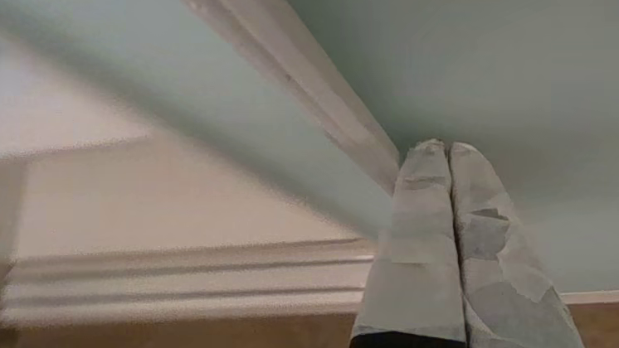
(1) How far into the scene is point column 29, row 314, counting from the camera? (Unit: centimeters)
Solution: Approx. 97.0 centimeters.
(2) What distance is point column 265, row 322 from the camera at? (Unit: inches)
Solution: Approx. 35.1 inches.
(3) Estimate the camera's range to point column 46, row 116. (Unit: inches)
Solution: Approx. 17.2 inches.
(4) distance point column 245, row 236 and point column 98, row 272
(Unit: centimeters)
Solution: Approx. 26.4 centimeters.
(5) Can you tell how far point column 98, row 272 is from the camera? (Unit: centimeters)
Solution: Approx. 94.1 centimeters.
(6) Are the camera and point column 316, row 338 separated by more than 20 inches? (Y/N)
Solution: Y.
